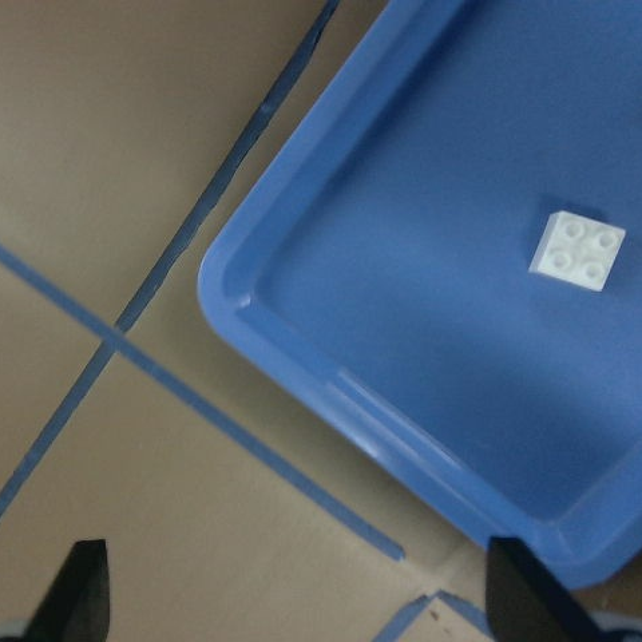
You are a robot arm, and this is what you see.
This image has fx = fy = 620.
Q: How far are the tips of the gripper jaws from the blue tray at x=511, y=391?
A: 222 mm
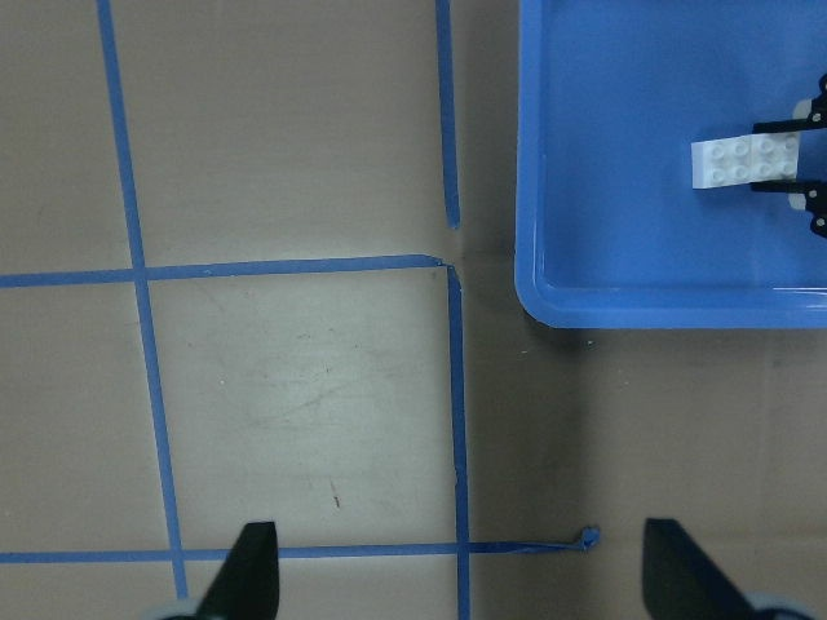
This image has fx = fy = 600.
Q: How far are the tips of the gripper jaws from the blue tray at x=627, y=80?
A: 373 mm
